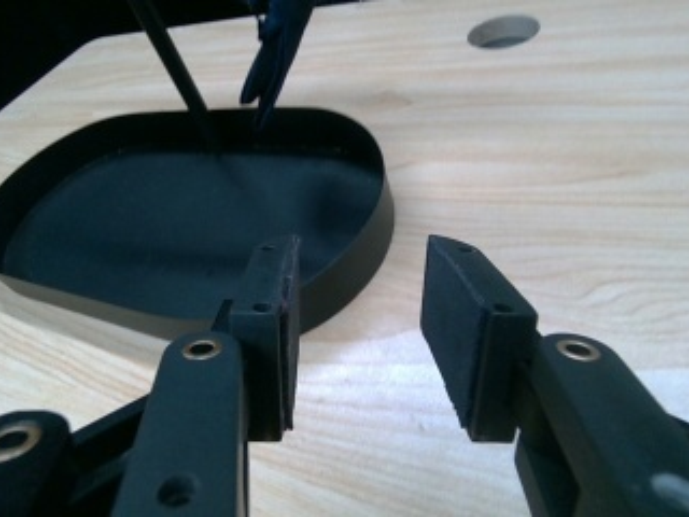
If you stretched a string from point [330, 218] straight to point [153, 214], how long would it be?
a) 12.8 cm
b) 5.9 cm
a
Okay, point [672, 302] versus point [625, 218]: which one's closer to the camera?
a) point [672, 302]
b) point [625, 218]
a
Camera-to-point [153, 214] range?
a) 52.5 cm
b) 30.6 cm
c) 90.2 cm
b
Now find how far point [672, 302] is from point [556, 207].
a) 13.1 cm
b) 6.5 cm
b
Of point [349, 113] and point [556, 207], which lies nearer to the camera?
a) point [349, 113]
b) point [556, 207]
b
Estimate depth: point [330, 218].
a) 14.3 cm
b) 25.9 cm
b
